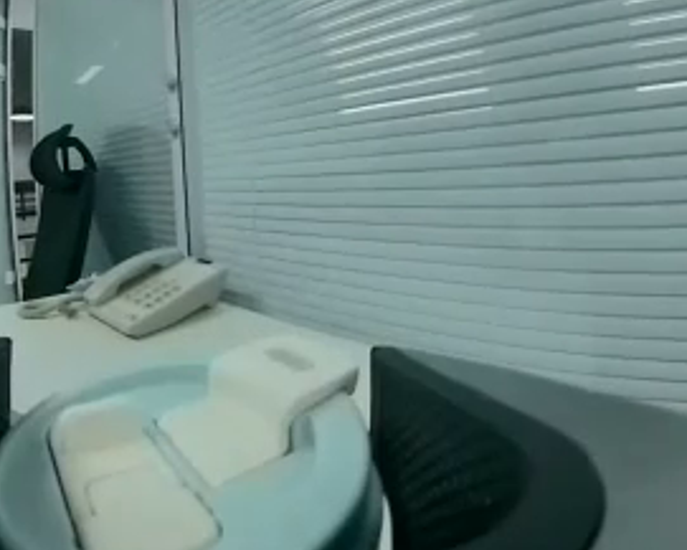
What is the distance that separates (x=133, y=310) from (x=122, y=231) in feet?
1.645

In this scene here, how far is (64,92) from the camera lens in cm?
96.3

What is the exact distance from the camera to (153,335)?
0.527m

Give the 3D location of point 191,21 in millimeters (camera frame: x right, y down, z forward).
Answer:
(-272, -498, 602)

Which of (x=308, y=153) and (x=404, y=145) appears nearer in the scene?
(x=404, y=145)

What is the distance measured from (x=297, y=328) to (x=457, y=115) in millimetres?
371

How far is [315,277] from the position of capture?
61.0 centimetres

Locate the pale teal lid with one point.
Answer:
(178,525)

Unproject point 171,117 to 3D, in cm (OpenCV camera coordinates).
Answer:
(-33.6, -31.3, 67.0)

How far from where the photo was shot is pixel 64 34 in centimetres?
89.9

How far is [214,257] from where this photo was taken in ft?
2.371

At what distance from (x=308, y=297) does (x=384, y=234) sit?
16.8 centimetres

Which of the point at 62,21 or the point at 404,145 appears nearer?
the point at 404,145

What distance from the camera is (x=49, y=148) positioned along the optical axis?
2.436ft

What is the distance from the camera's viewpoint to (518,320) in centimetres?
47.5

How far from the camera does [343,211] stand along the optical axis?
0.556m

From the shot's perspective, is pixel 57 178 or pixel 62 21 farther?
pixel 62 21
